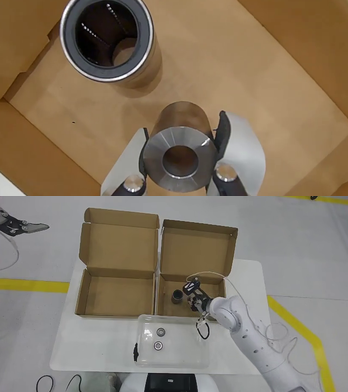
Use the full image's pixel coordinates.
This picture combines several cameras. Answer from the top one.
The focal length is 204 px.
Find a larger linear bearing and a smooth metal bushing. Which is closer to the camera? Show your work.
Larger linear bearing: at (107, 37), depth ≈ 14.4 cm
Smooth metal bushing: at (180, 165), depth ≈ 10.5 cm
Compare the depths: 10.5 < 14.4
Closer: smooth metal bushing
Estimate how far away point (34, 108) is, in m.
0.183
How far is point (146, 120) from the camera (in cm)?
18.0
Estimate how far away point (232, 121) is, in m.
0.111
